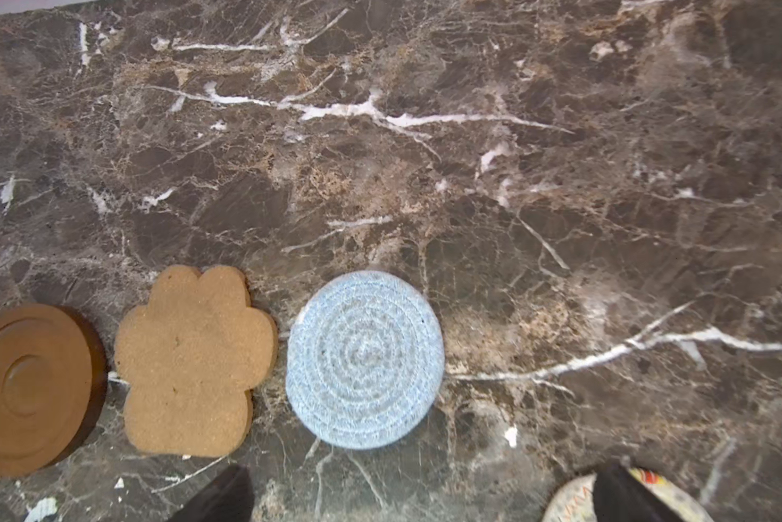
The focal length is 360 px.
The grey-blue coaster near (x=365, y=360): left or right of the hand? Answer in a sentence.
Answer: Pretty sure it's left.
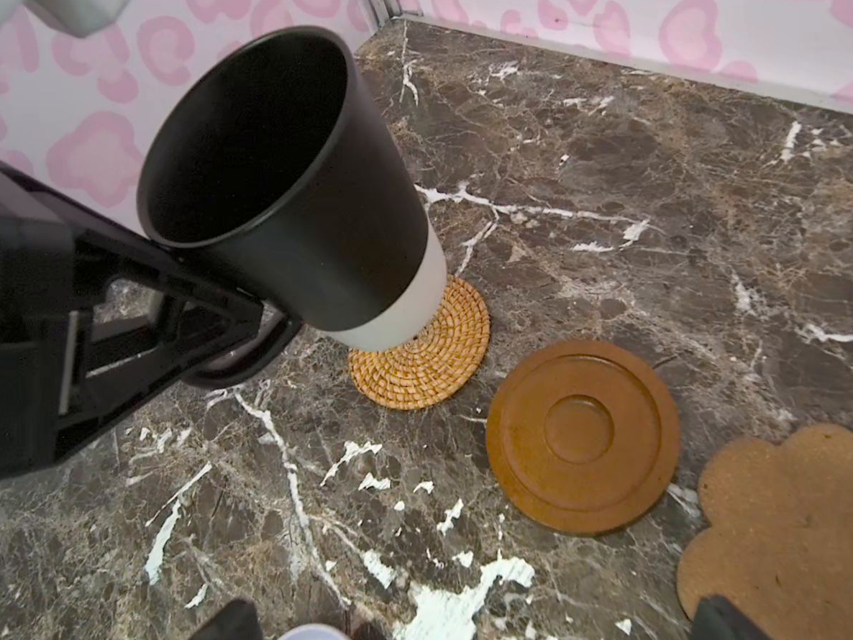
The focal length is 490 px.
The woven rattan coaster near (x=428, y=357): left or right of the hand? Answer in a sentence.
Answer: Pretty sure it's left.
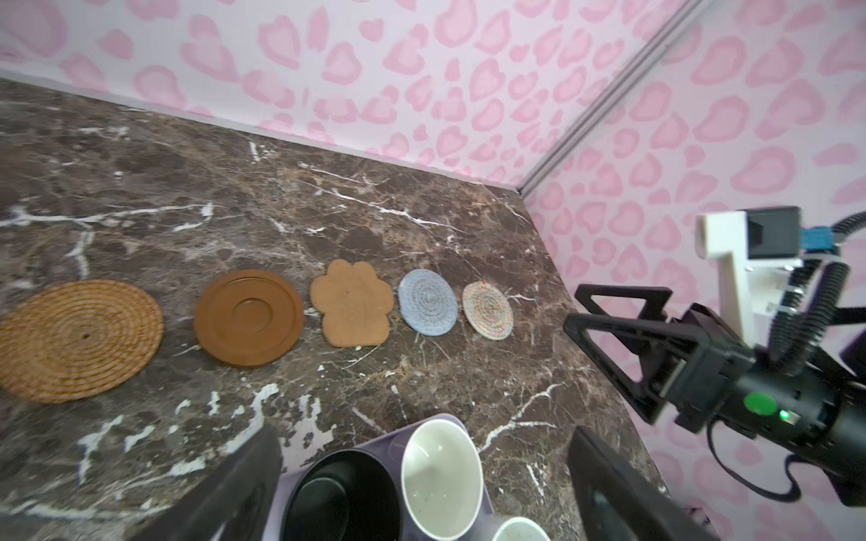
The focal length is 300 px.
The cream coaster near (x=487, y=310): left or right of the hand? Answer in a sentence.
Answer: Pretty sure it's right.
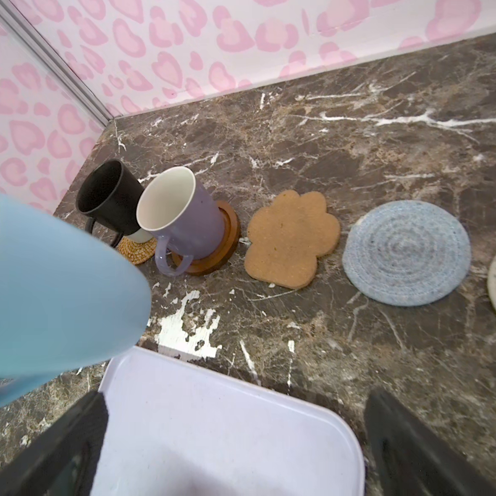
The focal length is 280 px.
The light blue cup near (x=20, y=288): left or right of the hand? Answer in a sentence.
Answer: Pretty sure it's left.
